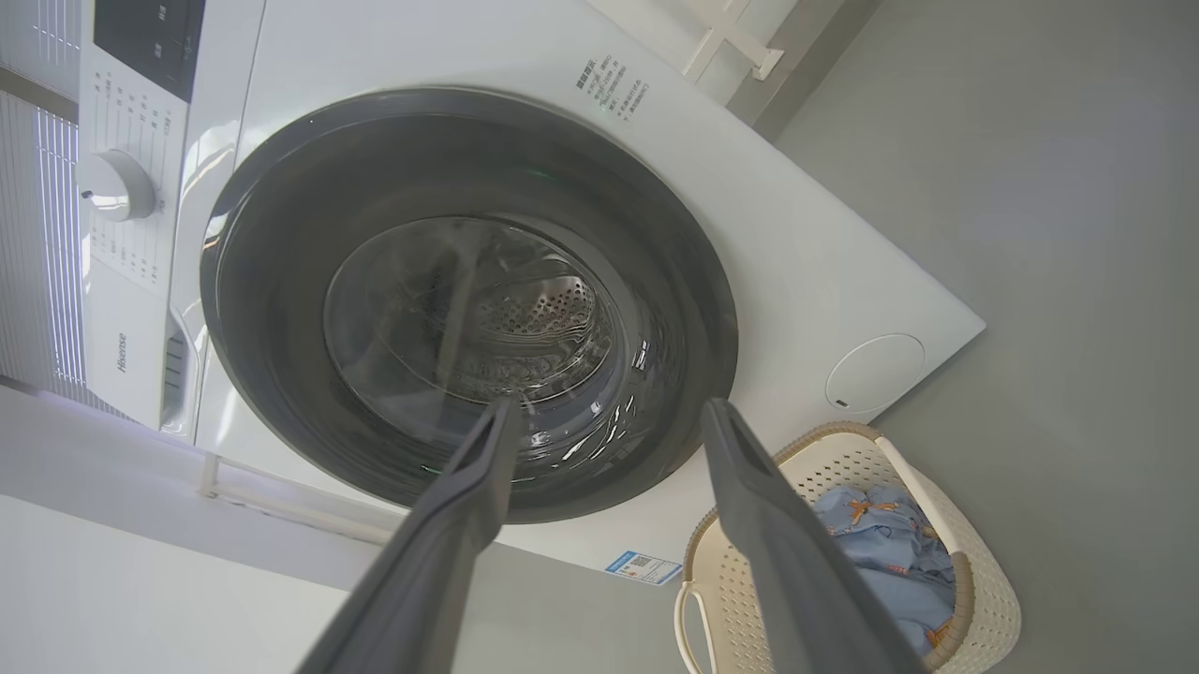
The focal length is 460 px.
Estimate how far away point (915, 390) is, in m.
0.514
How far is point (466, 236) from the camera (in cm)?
40.0
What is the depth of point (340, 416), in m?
0.468
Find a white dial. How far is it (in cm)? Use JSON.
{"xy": [113, 186], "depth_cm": 33.4}
